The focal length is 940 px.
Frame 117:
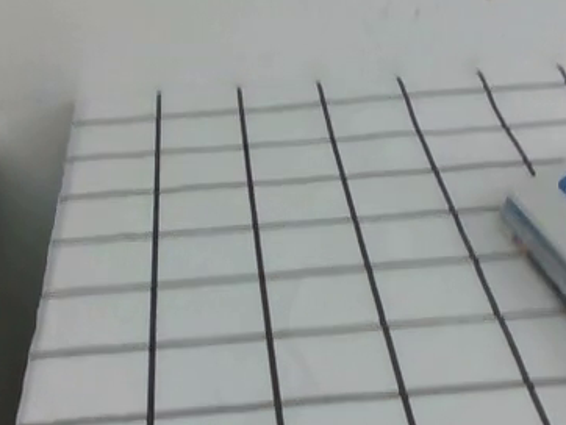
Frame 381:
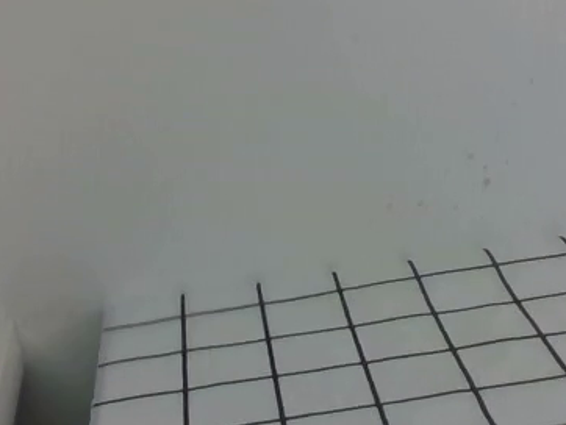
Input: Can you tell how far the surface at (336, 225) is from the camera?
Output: 60.8 centimeters
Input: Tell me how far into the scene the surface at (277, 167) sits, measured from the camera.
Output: 58.8 centimeters
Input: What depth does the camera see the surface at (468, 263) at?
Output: 61.0 centimeters
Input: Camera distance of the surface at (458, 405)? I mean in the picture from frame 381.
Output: 47.0 centimeters
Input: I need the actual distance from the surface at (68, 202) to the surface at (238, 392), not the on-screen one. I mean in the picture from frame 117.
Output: 17.5 centimeters
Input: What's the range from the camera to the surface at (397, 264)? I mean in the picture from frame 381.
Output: 61.9 centimeters
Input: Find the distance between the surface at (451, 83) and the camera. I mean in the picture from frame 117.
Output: 59.6 centimeters
